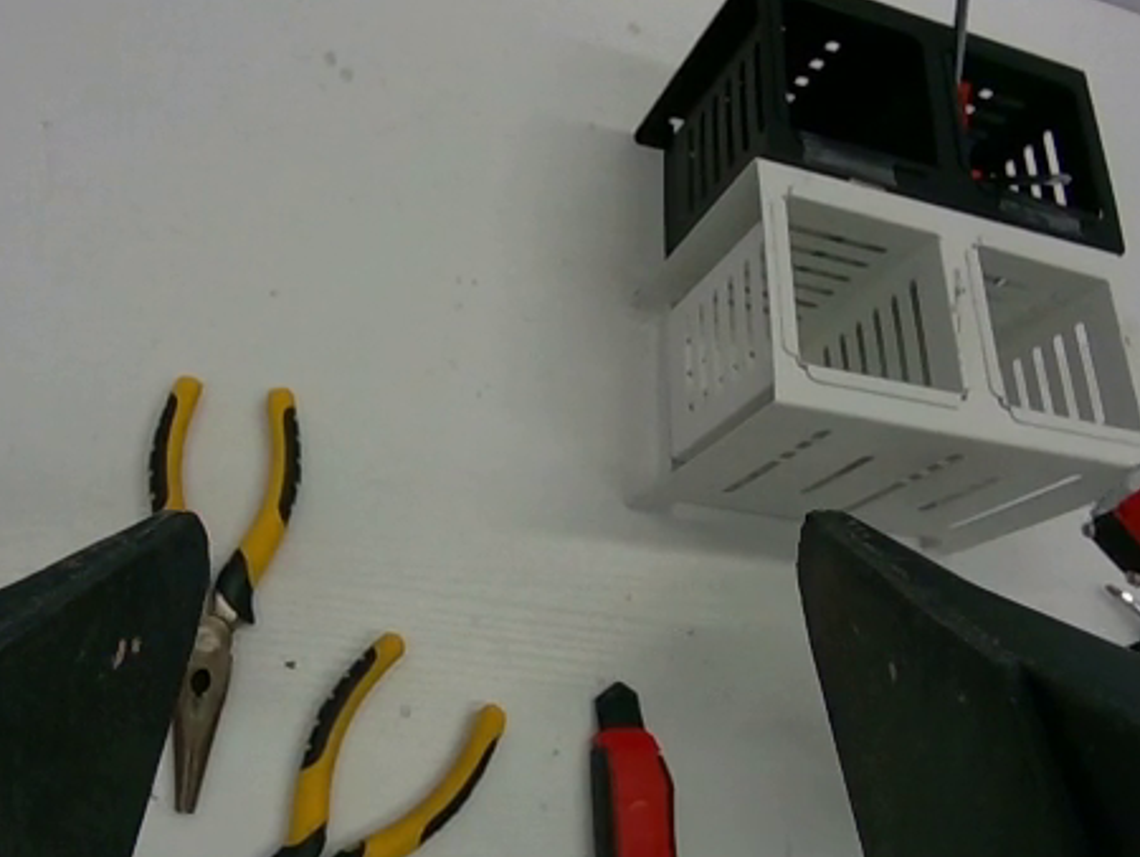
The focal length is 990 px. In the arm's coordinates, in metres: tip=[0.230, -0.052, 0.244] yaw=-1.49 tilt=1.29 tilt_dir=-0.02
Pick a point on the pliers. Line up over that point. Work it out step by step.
Pliers: at (231, 609)
Where the gripper would land: (308, 711)
Error right in the image ≈ -0.032 m
Error up in the image ≈ 0.036 m
Image right, in the arm's axes = (cos(yaw), sin(yaw)) = (cos(-1.49), sin(-1.49)) = (0.081, -0.997)
Image up, in the arm's axes = (-sin(yaw), cos(yaw)) = (0.997, 0.081)
Move = error right × image right + error up × image up = -0.032 × (0.081, -0.997) + 0.036 × (0.997, 0.081) = (0.033, 0.035) m
Goal = tip + move = (0.230, -0.052) + (0.033, 0.035) = (0.263, -0.017) m
Distance to move = √(0.033² + 0.035²) = 0.048 m
Lined up already (within 0.02 m)? 0.048 ≥ 0.02, so no
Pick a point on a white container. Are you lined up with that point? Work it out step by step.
White container: at (890, 358)
Where the gripper would land: (308, 711)
Error right in the image ≈ 0.224 m
Error up in the image ≈ 0.143 m
Image right, in the arm's axes = (cos(yaw), sin(yaw)) = (cos(-1.49), sin(-1.49)) = (0.081, -0.997)
Image up, in the arm's axes = (-sin(yaw), cos(yaw)) = (0.997, 0.081)
Move = error right × image right + error up × image up = 0.224 × (0.081, -0.997) + 0.143 × (0.997, 0.081) = (0.161, -0.212) m
Goal = tip + move = (0.230, -0.052) + (0.161, -0.212) = (0.391, -0.264) m
Distance to move = √(0.161² + (-0.212)²) = 0.266 m
Lined up (within 0.02 m)? 0.266 ≥ 0.02, so no
